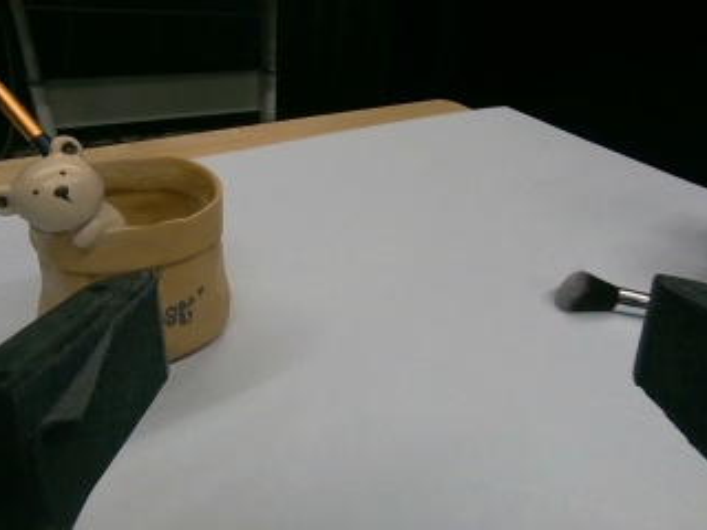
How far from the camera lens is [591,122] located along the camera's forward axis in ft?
3.703

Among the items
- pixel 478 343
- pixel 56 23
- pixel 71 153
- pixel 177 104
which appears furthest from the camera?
pixel 177 104

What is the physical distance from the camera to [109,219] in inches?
6.97

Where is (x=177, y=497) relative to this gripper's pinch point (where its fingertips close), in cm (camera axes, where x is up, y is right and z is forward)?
(-7.9, -7.4, 6.3)

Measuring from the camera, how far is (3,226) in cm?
29.9

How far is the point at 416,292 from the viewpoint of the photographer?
29.7cm

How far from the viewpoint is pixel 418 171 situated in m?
0.447

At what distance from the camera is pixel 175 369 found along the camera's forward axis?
22.5 cm

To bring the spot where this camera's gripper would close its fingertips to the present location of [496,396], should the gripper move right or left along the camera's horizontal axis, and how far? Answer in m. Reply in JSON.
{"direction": "right", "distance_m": 0.061}

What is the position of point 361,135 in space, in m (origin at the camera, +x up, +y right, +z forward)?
(0.135, 0.008, 0.501)

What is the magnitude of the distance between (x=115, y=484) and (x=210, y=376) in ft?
0.196

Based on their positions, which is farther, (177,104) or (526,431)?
(177,104)

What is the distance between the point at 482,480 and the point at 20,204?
0.661 feet

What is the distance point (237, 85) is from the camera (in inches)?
69.44

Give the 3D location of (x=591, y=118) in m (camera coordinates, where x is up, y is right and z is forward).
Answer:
(0.346, 0.559, 1.126)

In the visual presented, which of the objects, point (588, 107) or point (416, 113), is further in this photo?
point (588, 107)

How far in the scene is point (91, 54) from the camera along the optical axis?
1.442 meters

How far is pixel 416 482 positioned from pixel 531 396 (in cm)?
8.1

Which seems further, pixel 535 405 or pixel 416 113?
pixel 416 113

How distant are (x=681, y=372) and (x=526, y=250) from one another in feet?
0.938

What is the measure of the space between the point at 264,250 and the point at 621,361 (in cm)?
22.3

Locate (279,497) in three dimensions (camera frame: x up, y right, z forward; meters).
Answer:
(-0.089, -0.028, 0.182)

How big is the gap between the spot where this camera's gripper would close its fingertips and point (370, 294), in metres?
0.176

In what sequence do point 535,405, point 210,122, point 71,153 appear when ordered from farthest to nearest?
point 210,122
point 535,405
point 71,153

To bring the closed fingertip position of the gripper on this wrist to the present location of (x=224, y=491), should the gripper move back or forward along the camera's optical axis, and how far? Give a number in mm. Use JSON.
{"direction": "forward", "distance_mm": 68}

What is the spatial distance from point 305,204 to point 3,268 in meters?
0.197

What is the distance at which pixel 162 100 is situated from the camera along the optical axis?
64.54 inches
